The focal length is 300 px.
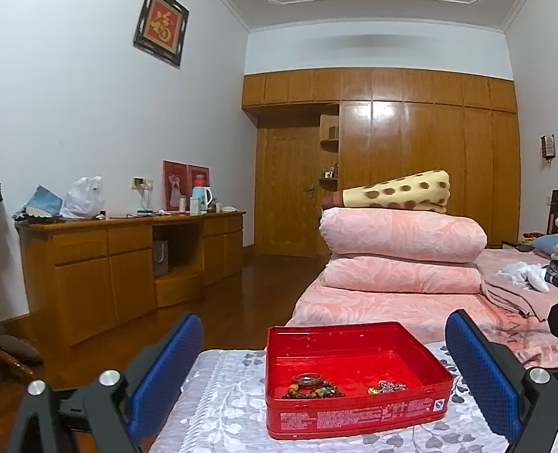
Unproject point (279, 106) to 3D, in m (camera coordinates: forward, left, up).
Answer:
(3.690, 0.020, 1.538)

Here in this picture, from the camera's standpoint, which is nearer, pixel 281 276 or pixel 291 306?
pixel 291 306

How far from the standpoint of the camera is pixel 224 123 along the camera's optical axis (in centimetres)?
344.9

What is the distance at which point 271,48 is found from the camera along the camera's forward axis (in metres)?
3.654

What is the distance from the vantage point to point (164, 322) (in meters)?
1.721

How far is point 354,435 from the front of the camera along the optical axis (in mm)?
306

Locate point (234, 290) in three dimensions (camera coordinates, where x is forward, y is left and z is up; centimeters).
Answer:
(252.4, 38.9, -54.2)

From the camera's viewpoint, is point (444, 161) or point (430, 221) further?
point (444, 161)

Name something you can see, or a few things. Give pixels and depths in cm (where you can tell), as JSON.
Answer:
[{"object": "wooden desk", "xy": [127, 266], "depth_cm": 160.9}, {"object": "bed", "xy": [422, 305], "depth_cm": 92.1}, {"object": "red open tin", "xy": [358, 413], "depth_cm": 30.2}, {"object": "brown bead bracelet", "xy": [314, 387]}]

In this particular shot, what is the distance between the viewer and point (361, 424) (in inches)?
11.97

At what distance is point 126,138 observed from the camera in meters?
2.056

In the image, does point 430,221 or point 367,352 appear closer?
point 367,352

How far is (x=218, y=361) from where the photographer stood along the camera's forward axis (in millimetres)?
506

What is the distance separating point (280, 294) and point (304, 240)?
5.538ft

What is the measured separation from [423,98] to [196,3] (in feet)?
9.271

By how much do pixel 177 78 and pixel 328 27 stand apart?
2.235 metres

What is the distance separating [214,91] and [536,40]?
146.56 inches

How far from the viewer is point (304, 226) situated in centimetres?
409.5
